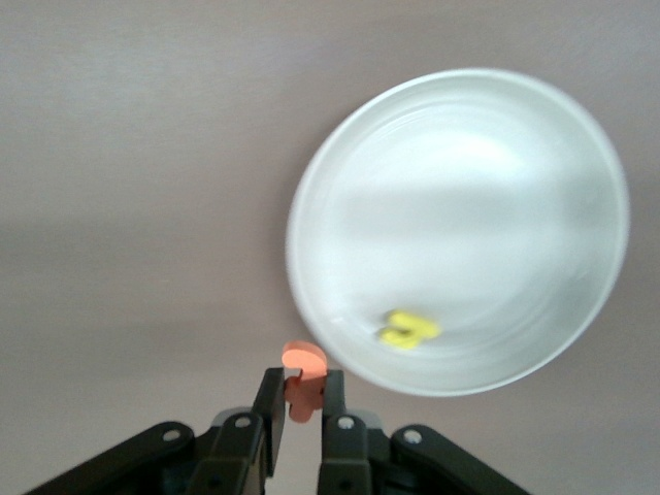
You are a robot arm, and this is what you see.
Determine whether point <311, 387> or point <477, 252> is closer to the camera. Point <311, 387>.
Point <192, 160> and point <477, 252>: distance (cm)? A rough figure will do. 19 cm.
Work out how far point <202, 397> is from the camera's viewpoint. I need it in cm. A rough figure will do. 29 cm.
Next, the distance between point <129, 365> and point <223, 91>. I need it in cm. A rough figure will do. 20 cm.
